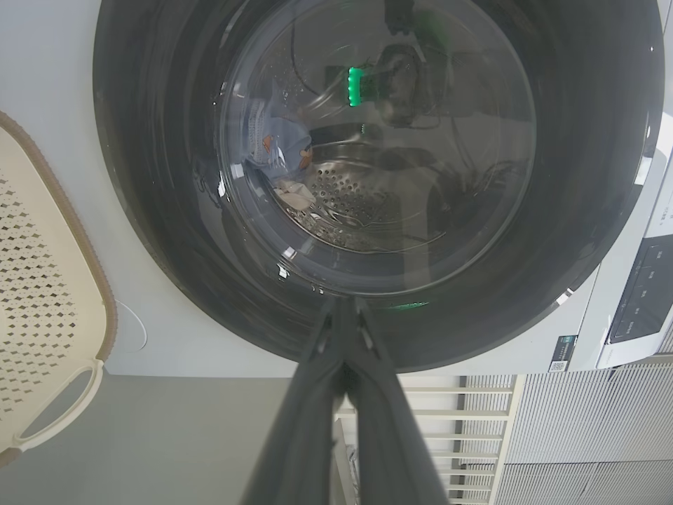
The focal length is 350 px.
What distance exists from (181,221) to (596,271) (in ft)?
1.365

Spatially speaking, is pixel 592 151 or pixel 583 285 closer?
pixel 592 151

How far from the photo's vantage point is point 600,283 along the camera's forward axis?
343 millimetres

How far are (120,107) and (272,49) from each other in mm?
135

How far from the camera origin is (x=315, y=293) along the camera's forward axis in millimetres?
379

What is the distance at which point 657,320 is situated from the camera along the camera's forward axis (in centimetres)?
37.1

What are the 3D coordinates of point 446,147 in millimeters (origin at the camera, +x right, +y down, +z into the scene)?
(103, -99, 317)

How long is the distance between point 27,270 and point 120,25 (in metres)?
0.294

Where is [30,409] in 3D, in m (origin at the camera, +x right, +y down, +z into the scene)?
(-0.290, 0.149, 0.325)

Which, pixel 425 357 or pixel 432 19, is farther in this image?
pixel 425 357

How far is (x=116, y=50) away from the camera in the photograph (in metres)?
0.259

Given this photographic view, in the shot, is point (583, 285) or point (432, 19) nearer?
point (432, 19)

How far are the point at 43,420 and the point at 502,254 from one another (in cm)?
46.7

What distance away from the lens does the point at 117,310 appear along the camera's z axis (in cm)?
44.6

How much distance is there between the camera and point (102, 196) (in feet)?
1.192

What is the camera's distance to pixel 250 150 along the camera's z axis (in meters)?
0.345

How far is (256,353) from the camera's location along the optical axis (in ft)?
1.499

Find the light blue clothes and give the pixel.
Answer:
[273, 143]
